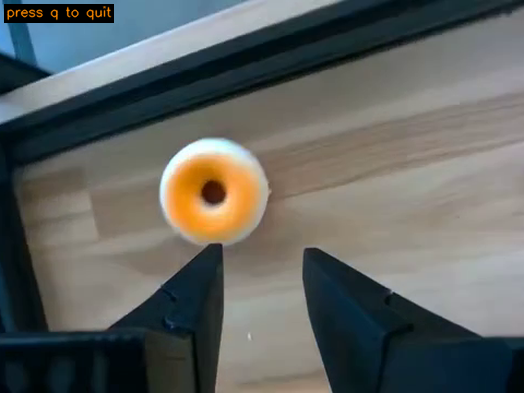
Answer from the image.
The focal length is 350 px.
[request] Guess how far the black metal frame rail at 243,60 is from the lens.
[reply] around 19.7 cm
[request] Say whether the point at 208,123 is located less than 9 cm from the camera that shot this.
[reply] no
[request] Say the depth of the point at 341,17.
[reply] around 18.9 cm
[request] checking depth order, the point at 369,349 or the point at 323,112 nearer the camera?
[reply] the point at 369,349
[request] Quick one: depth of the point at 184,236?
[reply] around 18.3 cm
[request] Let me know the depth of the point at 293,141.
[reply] around 19.7 cm
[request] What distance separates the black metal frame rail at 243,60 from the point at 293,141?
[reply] around 5.3 cm
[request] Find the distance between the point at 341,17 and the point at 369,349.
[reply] around 17.5 cm
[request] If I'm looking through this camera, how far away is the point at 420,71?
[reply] around 19.0 cm
